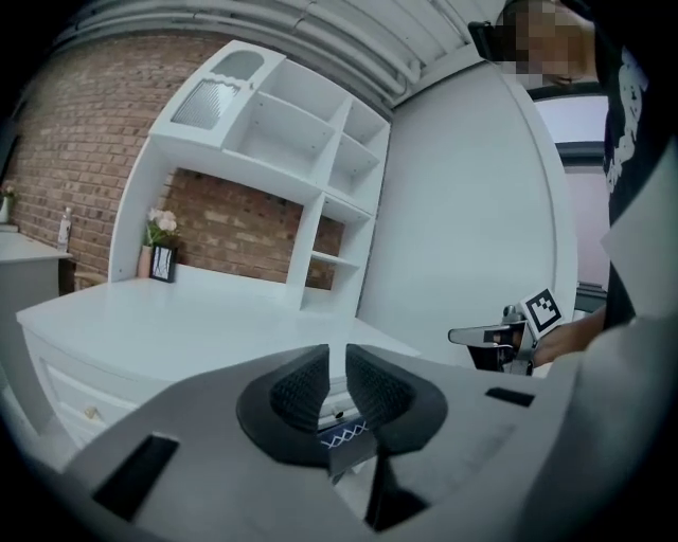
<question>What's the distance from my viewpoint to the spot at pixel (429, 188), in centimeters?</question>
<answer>Roughly 82.9 cm from the viewpoint.</answer>
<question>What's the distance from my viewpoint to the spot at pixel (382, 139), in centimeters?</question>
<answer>Roughly 76.8 cm from the viewpoint.</answer>
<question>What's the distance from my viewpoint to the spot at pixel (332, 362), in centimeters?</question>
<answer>Roughly 32.3 cm from the viewpoint.</answer>
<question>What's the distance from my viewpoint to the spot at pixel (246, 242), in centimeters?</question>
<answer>Roughly 74.0 cm from the viewpoint.</answer>
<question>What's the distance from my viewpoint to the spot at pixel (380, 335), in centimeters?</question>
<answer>Roughly 56.3 cm from the viewpoint.</answer>
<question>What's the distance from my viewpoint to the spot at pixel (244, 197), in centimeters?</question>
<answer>Roughly 70.1 cm from the viewpoint.</answer>
